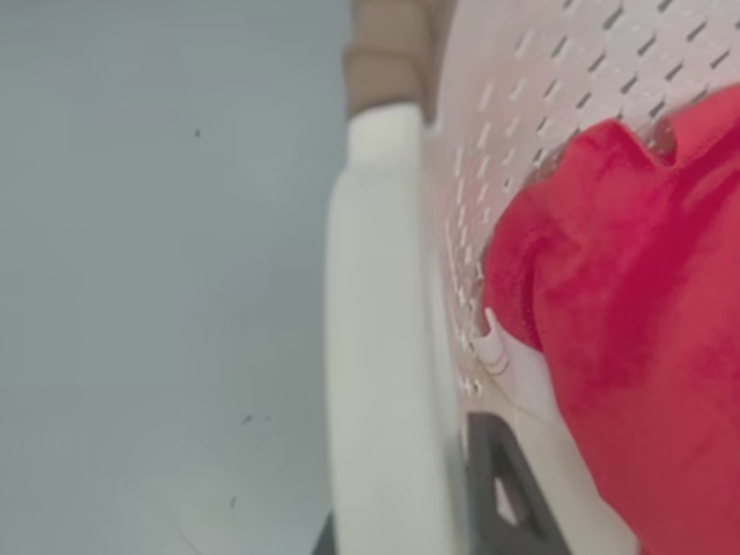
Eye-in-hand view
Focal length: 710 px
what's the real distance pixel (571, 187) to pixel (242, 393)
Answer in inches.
4.6
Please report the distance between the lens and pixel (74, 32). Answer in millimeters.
245
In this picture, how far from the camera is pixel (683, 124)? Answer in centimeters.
18.4
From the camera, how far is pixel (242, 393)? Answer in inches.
8.9
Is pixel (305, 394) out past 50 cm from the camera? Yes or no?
no
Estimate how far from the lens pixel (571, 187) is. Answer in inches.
7.4
